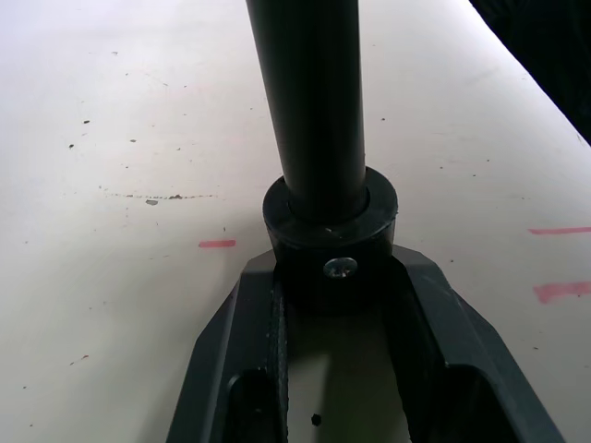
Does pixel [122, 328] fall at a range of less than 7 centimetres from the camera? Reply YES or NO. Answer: NO
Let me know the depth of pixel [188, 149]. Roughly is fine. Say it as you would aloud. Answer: fourteen centimetres
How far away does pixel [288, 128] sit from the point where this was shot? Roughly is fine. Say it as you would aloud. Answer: six centimetres
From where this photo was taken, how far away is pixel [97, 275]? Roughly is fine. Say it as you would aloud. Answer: eleven centimetres
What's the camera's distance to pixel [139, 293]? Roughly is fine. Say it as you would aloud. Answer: ten centimetres
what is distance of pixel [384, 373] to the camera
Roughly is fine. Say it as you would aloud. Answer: eight centimetres
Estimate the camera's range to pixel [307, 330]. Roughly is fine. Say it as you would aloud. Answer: nine centimetres
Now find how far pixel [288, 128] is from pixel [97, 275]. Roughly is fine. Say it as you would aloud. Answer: eight centimetres
